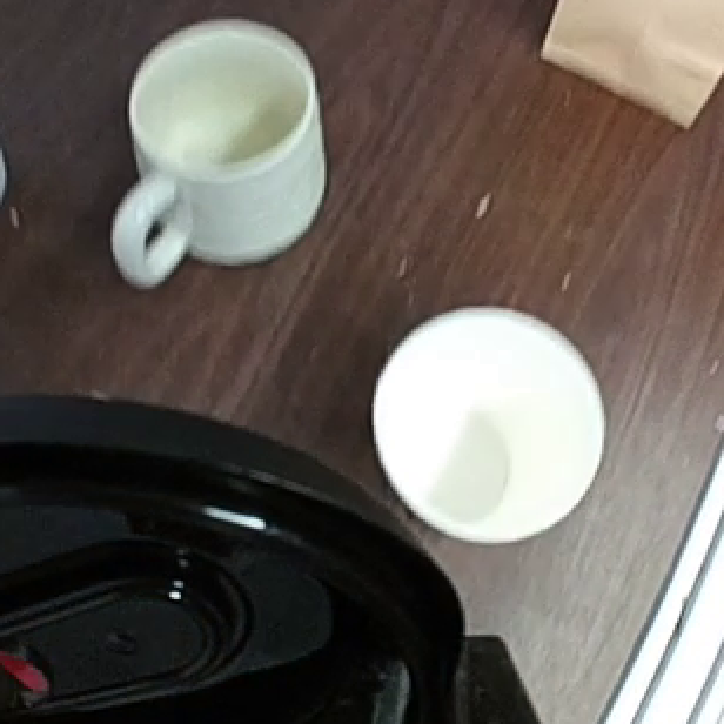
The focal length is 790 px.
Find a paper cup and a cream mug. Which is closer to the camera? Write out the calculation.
Paper cup: at (450, 443), depth ≈ 39.1 cm
Cream mug: at (224, 109), depth ≈ 43.6 cm
Compare the depths: 39.1 < 43.6
Answer: paper cup
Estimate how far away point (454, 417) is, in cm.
39.7
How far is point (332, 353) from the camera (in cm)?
40.8
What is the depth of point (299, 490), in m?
0.073
